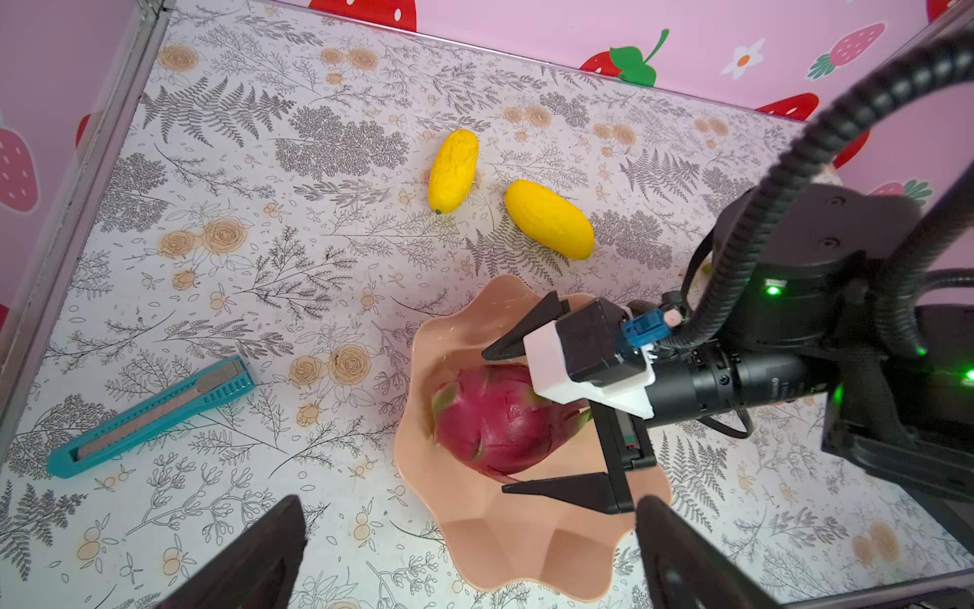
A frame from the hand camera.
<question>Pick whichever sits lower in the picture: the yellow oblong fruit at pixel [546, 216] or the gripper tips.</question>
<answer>the gripper tips</answer>
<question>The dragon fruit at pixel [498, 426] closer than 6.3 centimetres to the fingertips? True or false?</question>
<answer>false</answer>
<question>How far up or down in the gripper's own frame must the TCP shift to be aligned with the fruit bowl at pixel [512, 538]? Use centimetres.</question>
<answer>down by 20 centimetres</answer>
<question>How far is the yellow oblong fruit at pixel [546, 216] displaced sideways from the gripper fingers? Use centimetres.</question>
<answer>right by 8 centimetres</answer>
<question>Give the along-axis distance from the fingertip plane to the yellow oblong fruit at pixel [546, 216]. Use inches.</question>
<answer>around 13 inches</answer>
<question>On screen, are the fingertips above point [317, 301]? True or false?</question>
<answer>false</answer>
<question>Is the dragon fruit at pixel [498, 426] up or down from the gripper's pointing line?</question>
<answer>down</answer>
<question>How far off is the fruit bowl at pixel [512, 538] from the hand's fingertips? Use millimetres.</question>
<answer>around 234 millimetres</answer>
